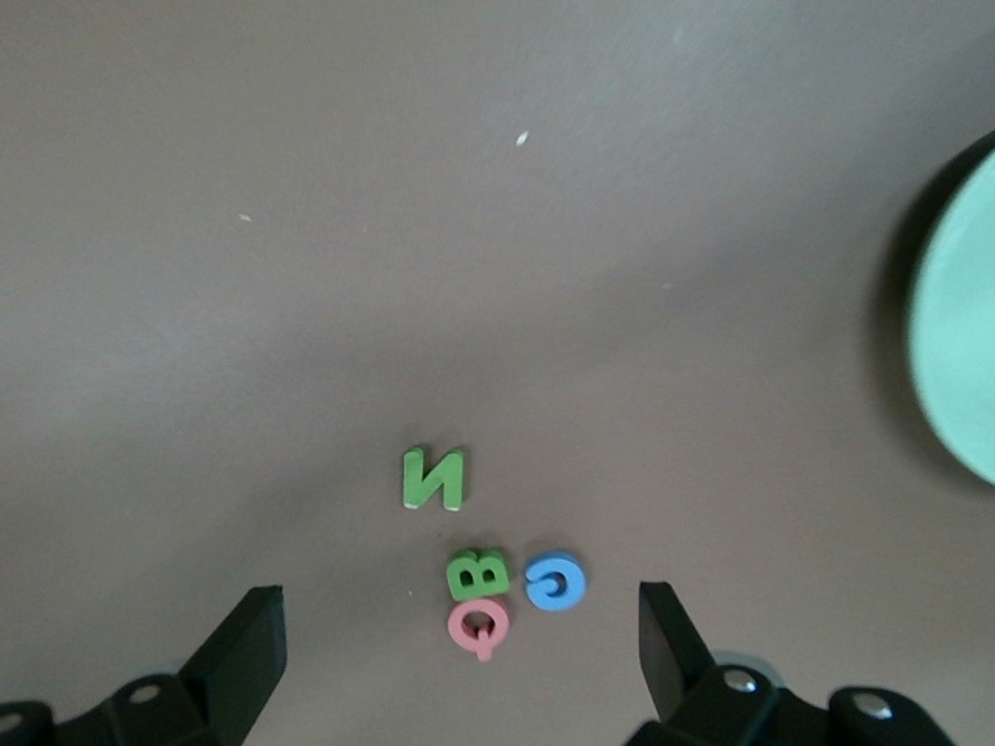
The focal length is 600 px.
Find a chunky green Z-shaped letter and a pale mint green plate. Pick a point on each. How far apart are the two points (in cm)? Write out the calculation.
Chunky green Z-shaped letter: at (443, 477), depth ≈ 30.8 cm
Pale mint green plate: at (952, 314), depth ≈ 29.3 cm
Gap in the image plane ≈ 26.4 cm
Depth gap = 30.8 − 29.3 = 1.5 cm
Distance = √(gap in the image plane² + depth gap²) = √(26.4² + 1.5²) = 26.4 cm
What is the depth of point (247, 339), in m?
0.295
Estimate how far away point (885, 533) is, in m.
0.324
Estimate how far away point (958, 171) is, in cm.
28.2
